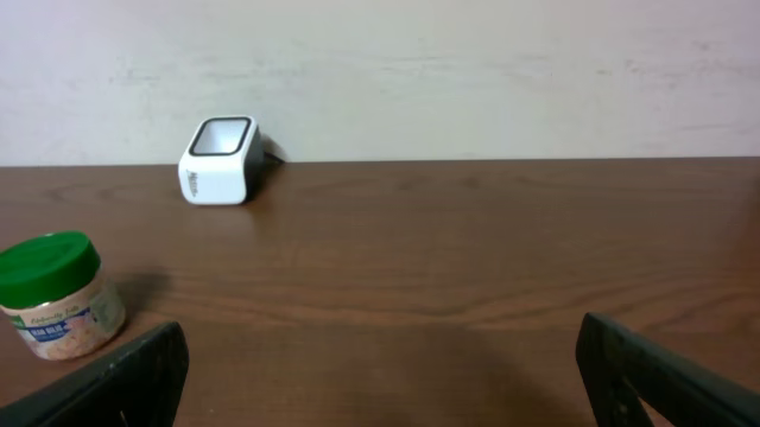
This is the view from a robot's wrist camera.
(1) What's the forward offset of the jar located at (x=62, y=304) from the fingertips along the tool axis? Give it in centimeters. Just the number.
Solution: 15.1
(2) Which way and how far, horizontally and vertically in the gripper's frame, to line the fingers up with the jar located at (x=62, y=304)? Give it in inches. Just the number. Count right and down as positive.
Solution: (-9.0, 4.1)
